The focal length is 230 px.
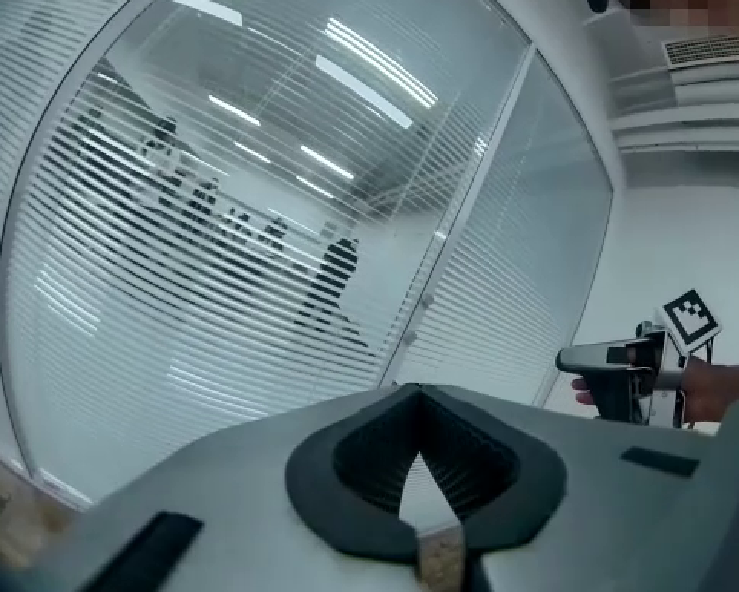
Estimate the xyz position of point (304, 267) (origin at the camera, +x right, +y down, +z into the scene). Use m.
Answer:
(-0.137, -0.058, 0.486)

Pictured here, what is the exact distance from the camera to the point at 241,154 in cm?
39.1

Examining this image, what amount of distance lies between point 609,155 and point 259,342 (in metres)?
1.948

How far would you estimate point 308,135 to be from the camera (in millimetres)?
419

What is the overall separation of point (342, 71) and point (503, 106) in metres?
0.535

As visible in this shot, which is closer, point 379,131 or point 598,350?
point 598,350

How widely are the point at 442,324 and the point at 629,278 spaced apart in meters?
1.294

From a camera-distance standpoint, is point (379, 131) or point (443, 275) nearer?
point (379, 131)

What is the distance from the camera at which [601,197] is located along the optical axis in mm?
856

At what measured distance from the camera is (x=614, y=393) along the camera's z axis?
0.152 metres

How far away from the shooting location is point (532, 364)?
0.880m

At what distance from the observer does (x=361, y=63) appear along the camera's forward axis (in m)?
0.397

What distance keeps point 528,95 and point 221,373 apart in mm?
1314

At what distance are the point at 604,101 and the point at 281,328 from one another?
83.55 inches

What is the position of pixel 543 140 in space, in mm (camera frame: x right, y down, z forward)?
(670, -621, 627)

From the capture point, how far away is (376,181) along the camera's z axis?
48.9cm

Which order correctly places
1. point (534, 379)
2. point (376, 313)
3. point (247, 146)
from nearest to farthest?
point (247, 146), point (376, 313), point (534, 379)

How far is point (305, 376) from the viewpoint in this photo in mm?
548

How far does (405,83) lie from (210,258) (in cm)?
60.3

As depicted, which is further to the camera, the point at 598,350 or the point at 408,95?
the point at 408,95

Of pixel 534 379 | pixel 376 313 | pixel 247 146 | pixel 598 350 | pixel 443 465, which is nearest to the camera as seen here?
pixel 443 465

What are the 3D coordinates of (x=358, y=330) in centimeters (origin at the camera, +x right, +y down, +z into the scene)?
(-2.8, 8.3, 56.2)

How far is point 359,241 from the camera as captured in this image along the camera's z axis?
20.12 inches
